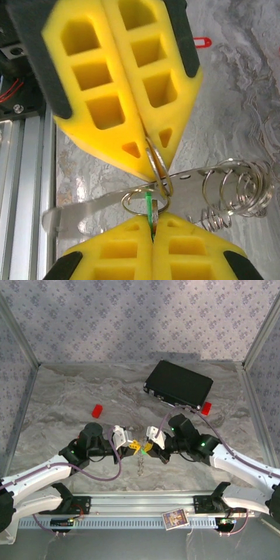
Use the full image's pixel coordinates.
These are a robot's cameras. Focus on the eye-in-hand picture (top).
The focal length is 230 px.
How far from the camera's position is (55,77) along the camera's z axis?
0.225ft

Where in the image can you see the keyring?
(163,174)

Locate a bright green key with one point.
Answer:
(149, 209)

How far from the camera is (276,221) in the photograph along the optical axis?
0.747ft

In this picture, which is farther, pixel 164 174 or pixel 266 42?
pixel 266 42

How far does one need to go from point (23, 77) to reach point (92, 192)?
221 millimetres

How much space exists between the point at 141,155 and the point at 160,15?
1.79 inches

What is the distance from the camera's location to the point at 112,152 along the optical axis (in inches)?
2.93

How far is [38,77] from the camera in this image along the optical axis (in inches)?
2.68

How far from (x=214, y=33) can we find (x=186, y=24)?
35.6 cm

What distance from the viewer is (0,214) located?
273 mm

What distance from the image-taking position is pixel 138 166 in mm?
77

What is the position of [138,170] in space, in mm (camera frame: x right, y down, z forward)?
(0, 10, 77)

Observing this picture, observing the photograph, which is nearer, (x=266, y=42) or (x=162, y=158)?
(x=162, y=158)

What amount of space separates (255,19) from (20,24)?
437mm

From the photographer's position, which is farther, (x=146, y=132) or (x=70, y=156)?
(x=70, y=156)

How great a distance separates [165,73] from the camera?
7.5 centimetres

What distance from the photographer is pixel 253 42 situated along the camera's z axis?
1.183ft

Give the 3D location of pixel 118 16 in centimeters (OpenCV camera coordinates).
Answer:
(-0.7, -3.8, 7.0)
